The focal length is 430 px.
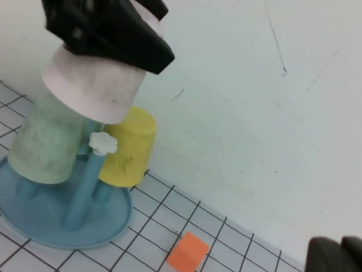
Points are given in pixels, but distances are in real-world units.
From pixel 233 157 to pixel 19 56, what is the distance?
1.048 feet

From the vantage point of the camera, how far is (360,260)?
98mm

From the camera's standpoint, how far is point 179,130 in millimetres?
550

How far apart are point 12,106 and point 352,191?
1.462 feet

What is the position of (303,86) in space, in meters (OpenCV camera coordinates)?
(0.134, -0.055, 0.476)

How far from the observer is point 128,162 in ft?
1.479

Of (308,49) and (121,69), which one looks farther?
(308,49)

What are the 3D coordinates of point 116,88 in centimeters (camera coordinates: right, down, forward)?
(-4.7, -3.5, 30.8)

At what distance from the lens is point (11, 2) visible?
0.547 metres

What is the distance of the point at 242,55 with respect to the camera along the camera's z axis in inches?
19.00

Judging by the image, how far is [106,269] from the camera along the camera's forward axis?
436 millimetres

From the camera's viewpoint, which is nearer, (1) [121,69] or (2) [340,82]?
(1) [121,69]

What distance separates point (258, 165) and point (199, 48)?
0.161m

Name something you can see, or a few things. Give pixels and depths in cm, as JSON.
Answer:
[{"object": "white flower cap", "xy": [103, 143], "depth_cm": 39.2}, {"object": "yellow cup", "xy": [128, 147], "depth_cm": 44.2}]

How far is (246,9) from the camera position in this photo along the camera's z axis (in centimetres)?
46.0

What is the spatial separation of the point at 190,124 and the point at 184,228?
0.433 ft

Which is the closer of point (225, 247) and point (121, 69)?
point (121, 69)

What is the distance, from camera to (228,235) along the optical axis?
1.837 feet
